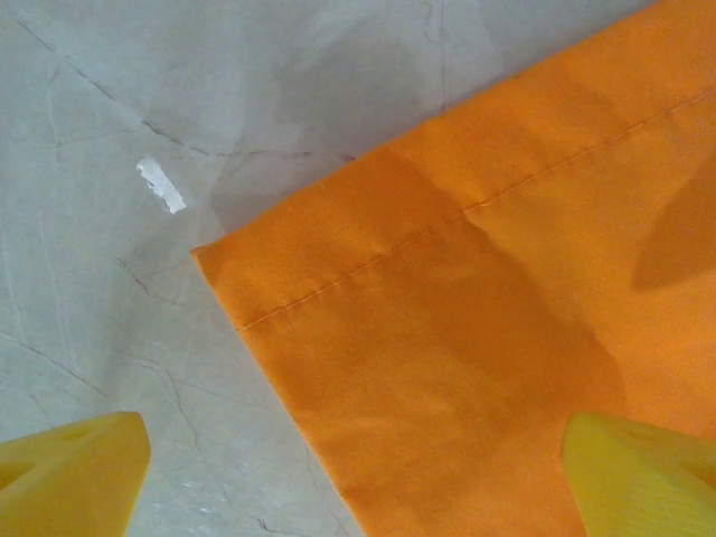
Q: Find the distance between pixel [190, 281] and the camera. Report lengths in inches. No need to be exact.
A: 4 in
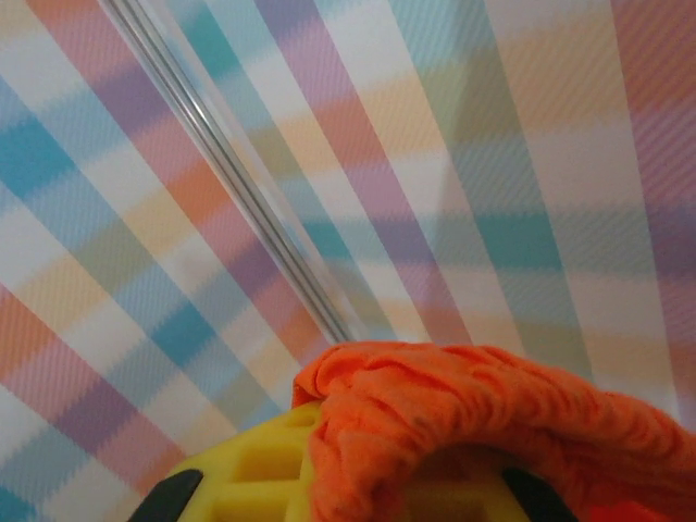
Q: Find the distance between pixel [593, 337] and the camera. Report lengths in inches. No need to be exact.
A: 20 in
